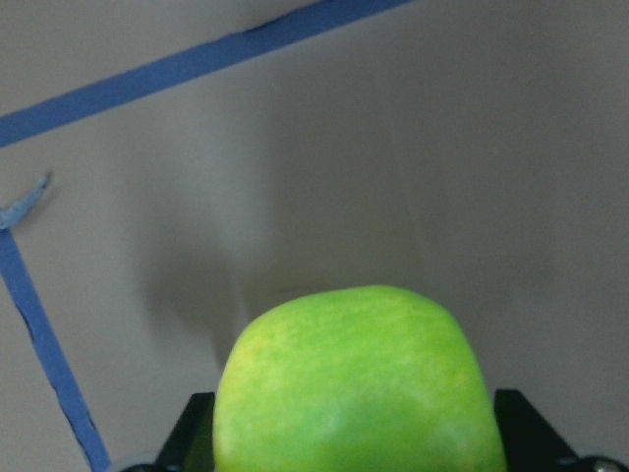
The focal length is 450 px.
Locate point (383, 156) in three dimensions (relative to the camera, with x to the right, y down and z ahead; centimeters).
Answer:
(2.1, -2.5, 14.5)

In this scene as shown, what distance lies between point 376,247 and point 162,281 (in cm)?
7.4

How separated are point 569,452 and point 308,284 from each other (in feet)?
0.289

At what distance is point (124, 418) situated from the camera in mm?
168

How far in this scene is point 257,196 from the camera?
0.147 m

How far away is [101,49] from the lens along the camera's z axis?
0.142 meters

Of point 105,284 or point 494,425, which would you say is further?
point 105,284

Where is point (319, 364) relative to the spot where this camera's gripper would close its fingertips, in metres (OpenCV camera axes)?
(-0.012, -0.022, -0.031)

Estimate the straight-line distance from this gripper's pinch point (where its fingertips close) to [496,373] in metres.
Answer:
0.052

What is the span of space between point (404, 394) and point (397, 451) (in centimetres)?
1.5

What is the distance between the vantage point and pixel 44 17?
13.8cm

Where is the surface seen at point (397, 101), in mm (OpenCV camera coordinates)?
(25, -42, 142)

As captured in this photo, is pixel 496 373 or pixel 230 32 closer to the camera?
pixel 230 32

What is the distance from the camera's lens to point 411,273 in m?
0.155

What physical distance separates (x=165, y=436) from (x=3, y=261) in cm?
8.5

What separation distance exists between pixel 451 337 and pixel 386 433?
0.036 meters

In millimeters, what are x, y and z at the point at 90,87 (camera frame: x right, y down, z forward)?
(-73, -47, 145)

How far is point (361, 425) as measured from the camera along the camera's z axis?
0.123 meters

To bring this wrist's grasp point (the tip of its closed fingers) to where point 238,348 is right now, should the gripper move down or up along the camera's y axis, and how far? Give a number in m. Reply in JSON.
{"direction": "up", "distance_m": 0.023}

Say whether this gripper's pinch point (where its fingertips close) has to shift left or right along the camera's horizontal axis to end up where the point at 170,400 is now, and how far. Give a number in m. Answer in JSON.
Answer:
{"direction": "left", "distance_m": 0.066}

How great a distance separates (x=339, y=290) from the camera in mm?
149

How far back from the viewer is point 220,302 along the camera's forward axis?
0.159 metres

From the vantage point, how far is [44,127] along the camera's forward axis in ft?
0.484

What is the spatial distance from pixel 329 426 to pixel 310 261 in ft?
0.174
